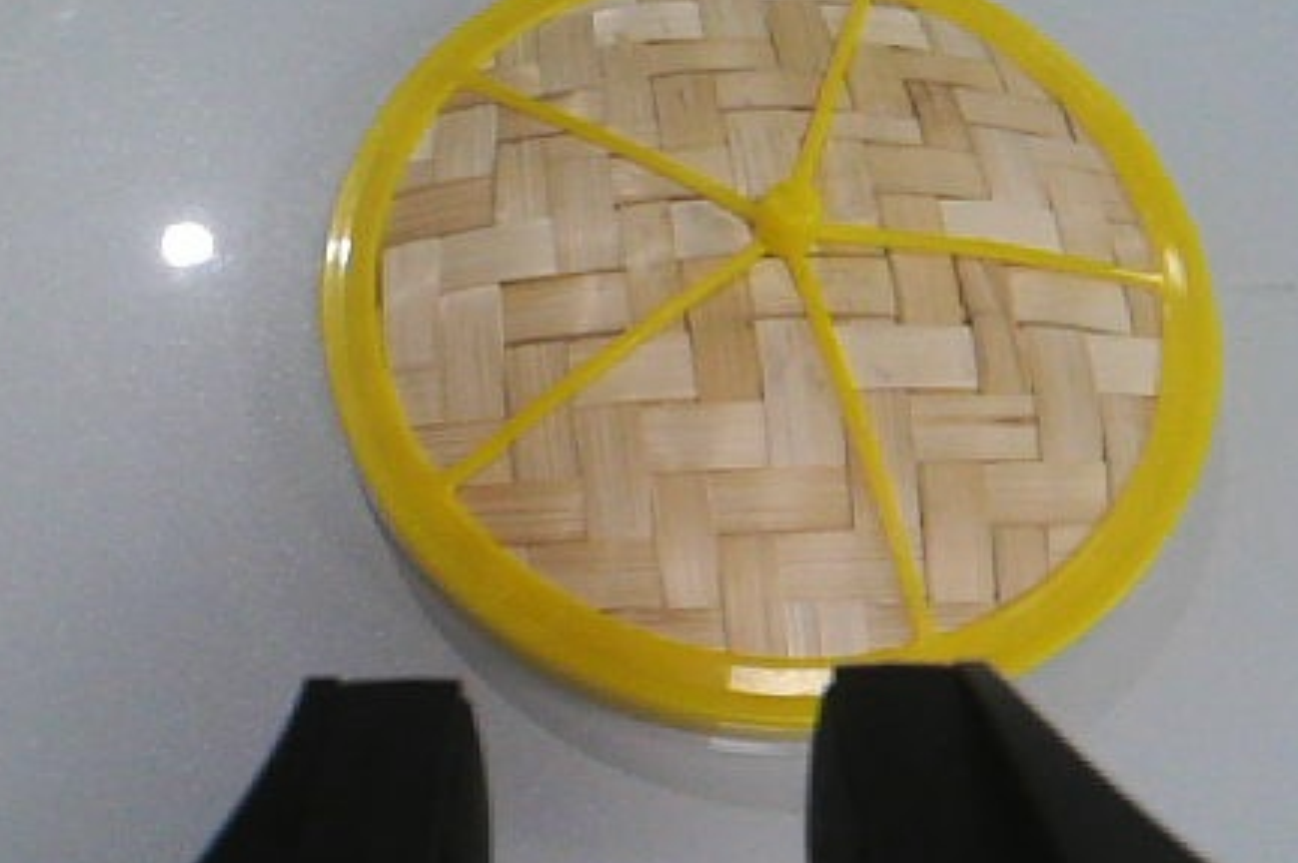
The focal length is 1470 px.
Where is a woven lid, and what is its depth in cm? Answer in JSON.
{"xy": [771, 319], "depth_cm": 34.3}
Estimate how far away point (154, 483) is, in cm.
35.5
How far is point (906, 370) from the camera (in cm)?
34.2
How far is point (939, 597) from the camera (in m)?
0.330
